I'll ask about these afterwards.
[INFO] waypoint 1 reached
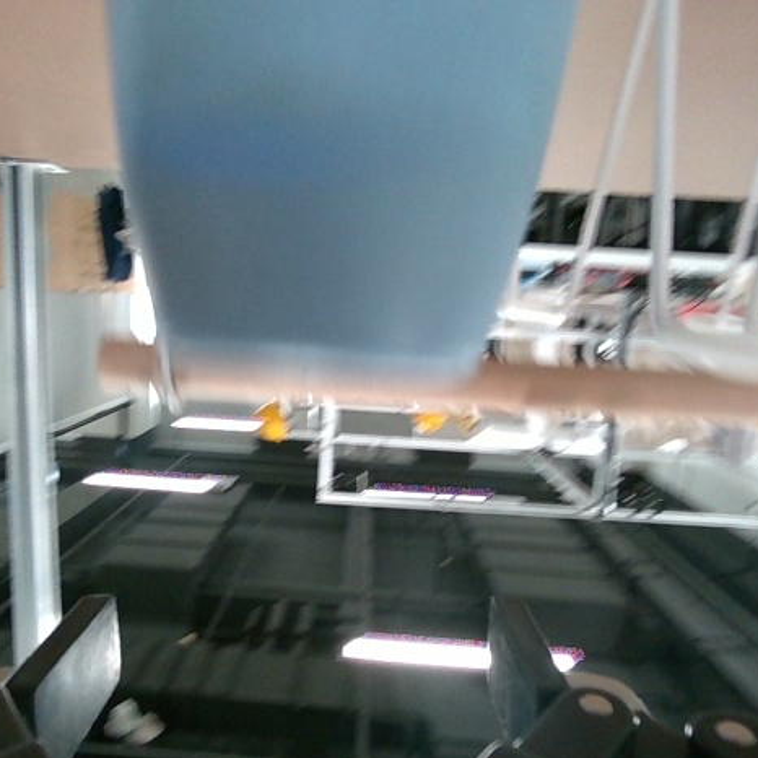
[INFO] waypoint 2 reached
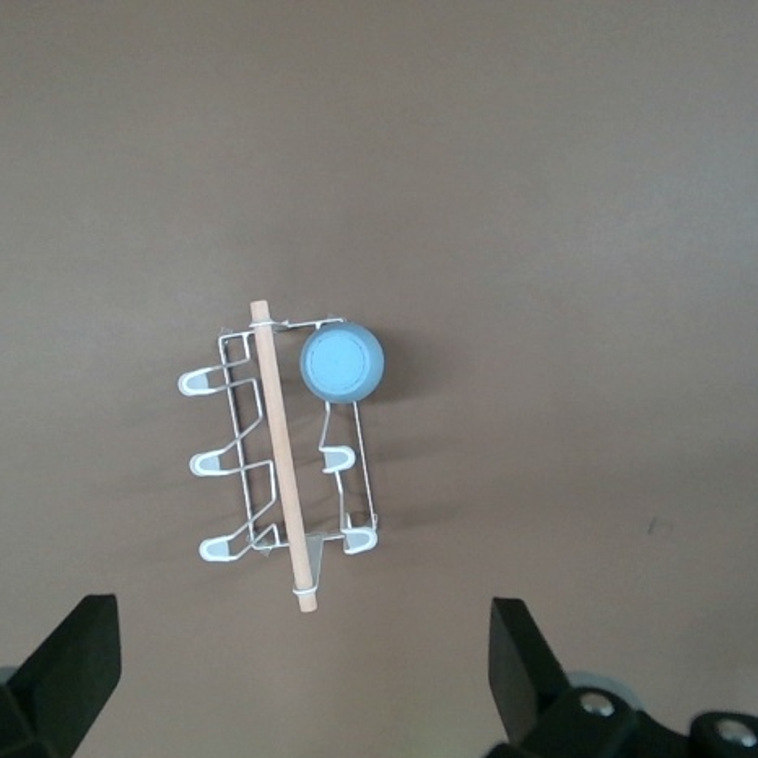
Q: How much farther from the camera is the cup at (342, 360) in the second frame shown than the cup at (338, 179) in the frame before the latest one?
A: 36.3 centimeters
